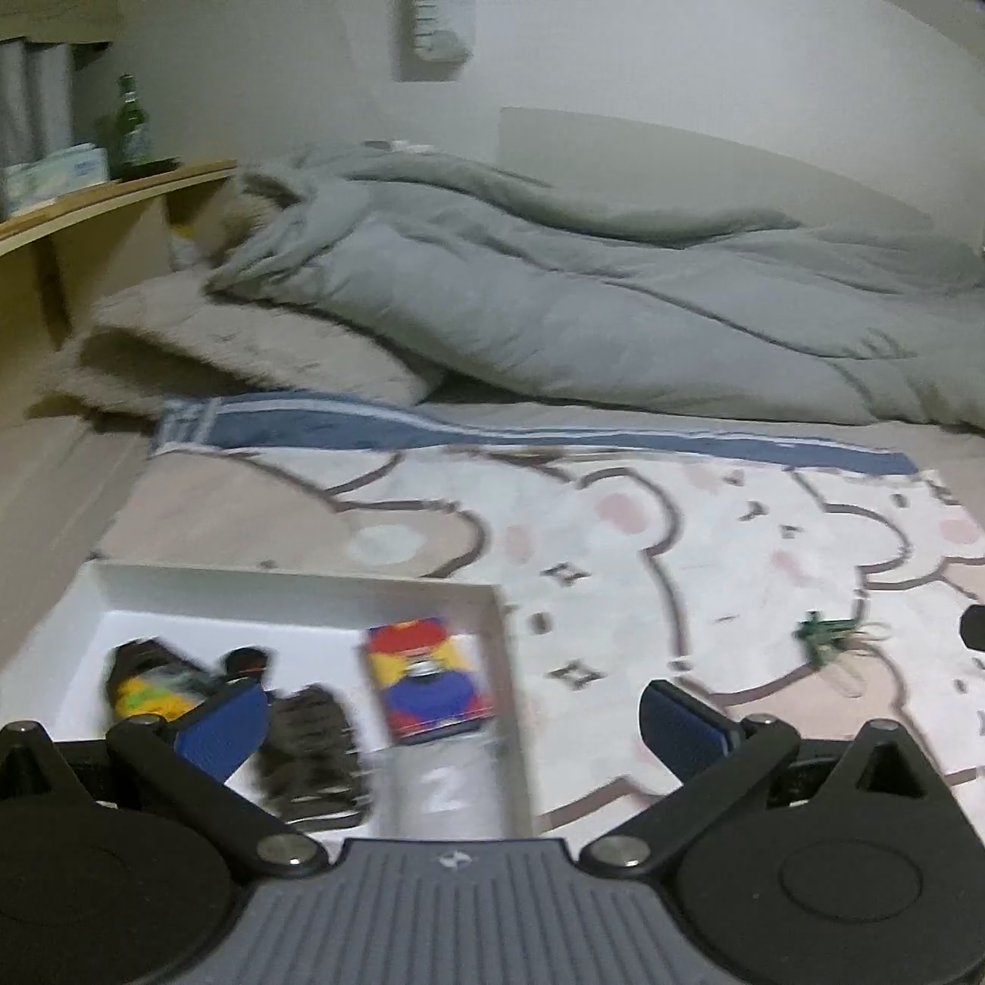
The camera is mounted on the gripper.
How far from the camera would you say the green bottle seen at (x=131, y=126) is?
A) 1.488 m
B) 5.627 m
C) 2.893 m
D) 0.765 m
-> D) 0.765 m
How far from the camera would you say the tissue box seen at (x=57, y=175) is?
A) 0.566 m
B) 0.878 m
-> A) 0.566 m
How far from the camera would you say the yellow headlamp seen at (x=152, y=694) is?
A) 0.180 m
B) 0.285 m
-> B) 0.285 m
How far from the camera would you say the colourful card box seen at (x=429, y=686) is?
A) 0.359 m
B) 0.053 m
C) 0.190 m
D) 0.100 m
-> A) 0.359 m
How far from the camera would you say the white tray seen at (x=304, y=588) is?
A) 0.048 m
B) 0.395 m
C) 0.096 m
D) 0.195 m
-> B) 0.395 m
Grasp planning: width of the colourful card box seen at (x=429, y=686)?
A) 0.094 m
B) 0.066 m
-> B) 0.066 m
